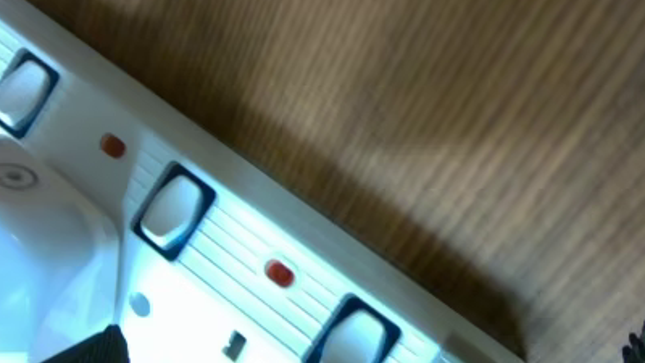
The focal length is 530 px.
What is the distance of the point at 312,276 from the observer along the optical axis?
122mm

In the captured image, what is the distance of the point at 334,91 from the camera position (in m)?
0.131

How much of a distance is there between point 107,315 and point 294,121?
68mm

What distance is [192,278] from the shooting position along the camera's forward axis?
0.430 ft

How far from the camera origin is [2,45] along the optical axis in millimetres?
149

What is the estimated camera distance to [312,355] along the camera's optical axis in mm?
122

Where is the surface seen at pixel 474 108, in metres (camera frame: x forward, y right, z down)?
(0.116, 0.035, -0.017)

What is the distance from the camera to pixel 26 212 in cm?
11.4

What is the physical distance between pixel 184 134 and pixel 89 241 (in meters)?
0.035

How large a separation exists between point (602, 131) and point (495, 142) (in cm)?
2.3

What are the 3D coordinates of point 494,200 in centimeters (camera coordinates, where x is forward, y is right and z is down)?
(11.9, 4.0, 0.5)

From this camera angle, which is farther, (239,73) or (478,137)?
(239,73)

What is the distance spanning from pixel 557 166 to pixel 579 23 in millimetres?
31

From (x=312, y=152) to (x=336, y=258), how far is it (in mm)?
30

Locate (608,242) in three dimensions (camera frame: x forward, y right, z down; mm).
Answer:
(110, 63, 14)

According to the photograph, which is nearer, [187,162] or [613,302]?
[613,302]

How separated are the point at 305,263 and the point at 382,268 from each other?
2.0 cm

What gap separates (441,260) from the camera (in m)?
0.128

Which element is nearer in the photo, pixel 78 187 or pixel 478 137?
pixel 478 137

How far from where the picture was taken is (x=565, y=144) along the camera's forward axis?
109 mm

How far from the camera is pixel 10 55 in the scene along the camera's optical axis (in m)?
0.148
